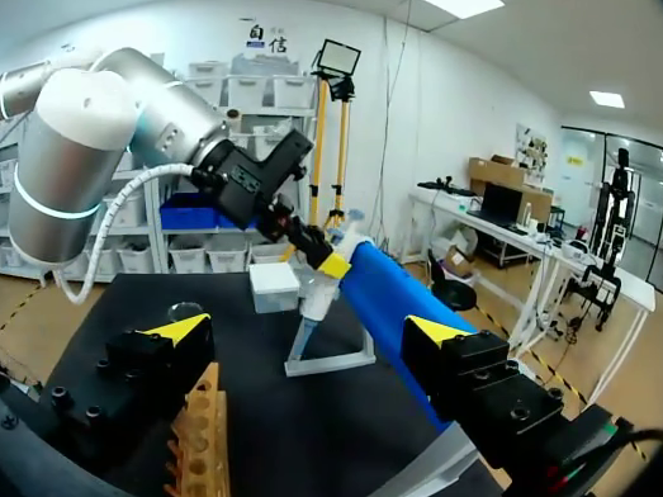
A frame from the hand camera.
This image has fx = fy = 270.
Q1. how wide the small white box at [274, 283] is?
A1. 10.2 cm or so.

